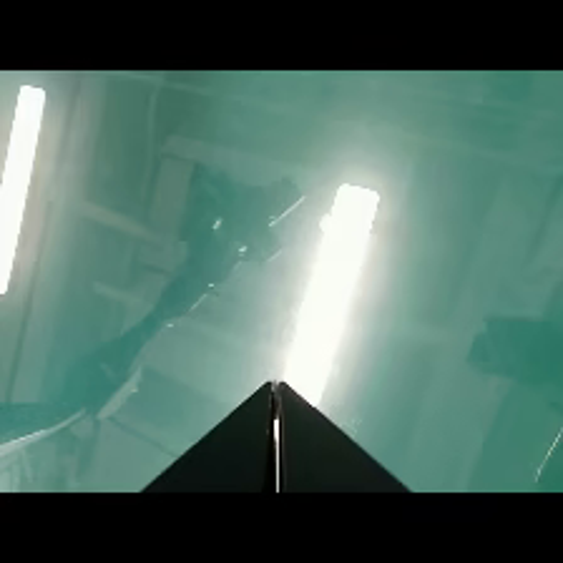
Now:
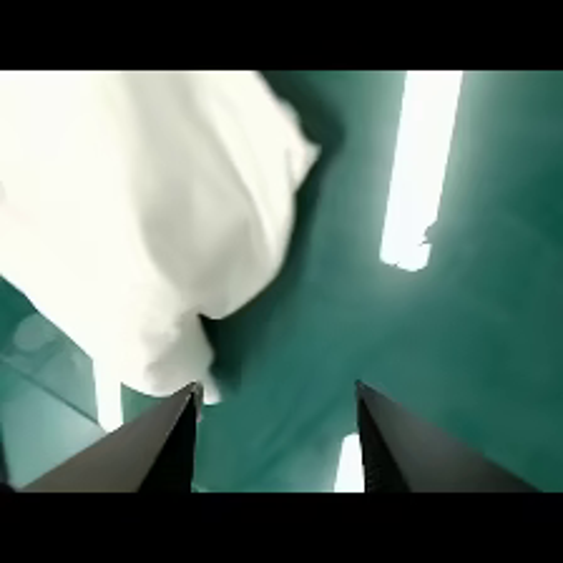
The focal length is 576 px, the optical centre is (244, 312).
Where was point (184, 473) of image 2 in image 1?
on the gripper
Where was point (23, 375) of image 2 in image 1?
out of view
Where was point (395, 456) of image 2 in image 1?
on the gripper
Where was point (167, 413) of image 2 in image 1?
on the gripper
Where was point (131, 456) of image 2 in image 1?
on the gripper
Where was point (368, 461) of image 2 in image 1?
on the gripper
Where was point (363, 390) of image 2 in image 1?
on the gripper
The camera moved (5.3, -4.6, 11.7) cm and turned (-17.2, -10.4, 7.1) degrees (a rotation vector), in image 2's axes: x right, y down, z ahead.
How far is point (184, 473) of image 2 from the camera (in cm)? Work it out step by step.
In image 1: it moves with the camera, so can't triangulate
Estimated depth: about 15.4 cm
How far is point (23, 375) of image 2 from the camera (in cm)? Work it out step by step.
In image 1: out of view, so can't triangulate
Estimated depth: about 48.8 cm
